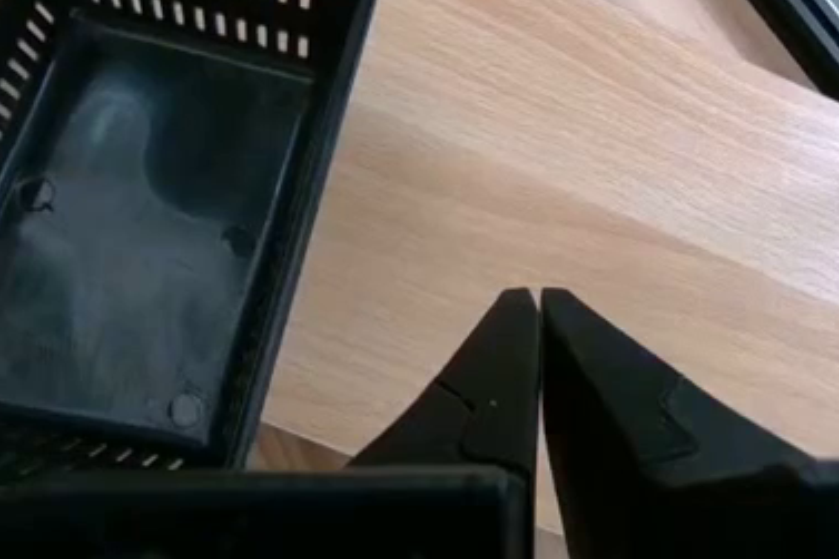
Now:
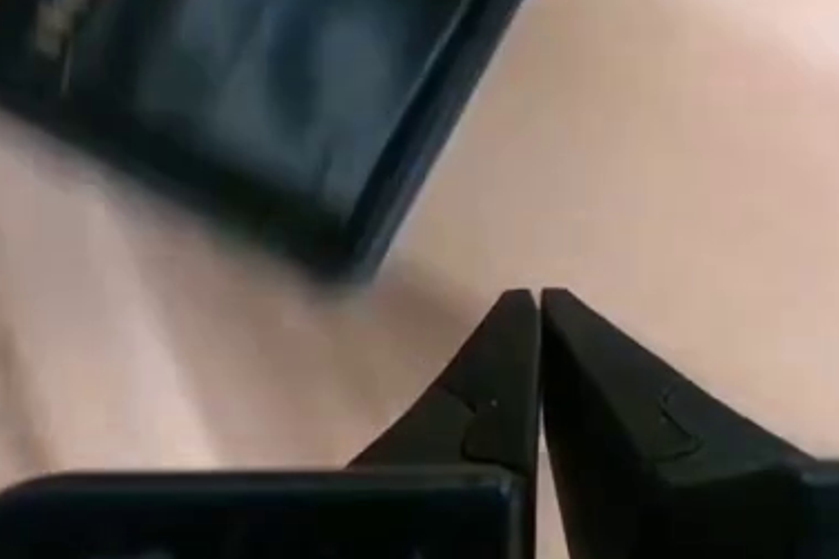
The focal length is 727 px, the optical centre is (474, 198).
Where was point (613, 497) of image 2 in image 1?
on the gripper
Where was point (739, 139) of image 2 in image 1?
[389, 198]
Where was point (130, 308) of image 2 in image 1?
out of view
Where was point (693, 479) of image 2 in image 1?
on the gripper
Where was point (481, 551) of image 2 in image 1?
on the gripper
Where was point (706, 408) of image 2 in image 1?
on the gripper
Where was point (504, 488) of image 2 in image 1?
on the gripper
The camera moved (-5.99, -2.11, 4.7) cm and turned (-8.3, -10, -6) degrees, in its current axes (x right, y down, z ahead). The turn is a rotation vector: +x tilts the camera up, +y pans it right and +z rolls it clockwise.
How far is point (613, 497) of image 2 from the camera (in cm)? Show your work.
Same point in image 1: it moves with the camera, so can't triangulate
Estimated depth ≈ 6.8 cm
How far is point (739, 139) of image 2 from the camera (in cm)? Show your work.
Same point in image 1: (389, 198)
Lens distortion: small
Corrected for the turn = (389, 198) rotated by (8.3, 10, 6) degrees = (522, 90)
Parallax in x = 522 − 739 = -217 px
Pixels from centre = 522 − 474 = 48 px
Depth = (focal length × move right − pixels from centre × move ahead) / parallax = (727 × (-5.99) − 48 × 4.7) / (-217) = (-4354.73 − 225.6) / (-217) = -4580.33 / (-217) = 21.1 cm
